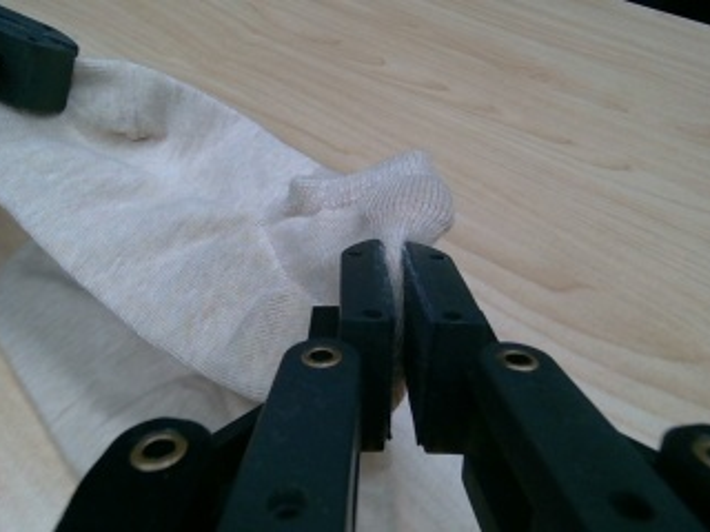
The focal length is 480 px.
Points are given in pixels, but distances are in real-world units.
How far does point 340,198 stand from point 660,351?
0.152 metres

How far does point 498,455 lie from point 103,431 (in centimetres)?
13.8

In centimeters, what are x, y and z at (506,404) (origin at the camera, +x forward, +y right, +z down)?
(6.0, 1.9, 1.7)

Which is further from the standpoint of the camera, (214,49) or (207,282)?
(214,49)

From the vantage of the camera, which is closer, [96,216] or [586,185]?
[96,216]

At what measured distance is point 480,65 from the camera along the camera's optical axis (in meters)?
0.330

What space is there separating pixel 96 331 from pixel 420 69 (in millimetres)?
254

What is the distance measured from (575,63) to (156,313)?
1.116ft

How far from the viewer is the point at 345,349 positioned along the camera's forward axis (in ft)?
0.225

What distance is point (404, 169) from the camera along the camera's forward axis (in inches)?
4.07

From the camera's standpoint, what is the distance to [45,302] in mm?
187

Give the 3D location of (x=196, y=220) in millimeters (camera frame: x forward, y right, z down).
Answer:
(119, -39, -11)

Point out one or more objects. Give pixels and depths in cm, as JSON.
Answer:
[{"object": "ribbed cuff", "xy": [371, 189], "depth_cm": 10.2}]

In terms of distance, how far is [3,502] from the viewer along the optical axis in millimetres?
141

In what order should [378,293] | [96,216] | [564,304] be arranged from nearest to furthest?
1. [378,293]
2. [96,216]
3. [564,304]

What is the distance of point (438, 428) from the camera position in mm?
78

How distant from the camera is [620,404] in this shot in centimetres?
17.0

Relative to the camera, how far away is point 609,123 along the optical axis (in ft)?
0.949
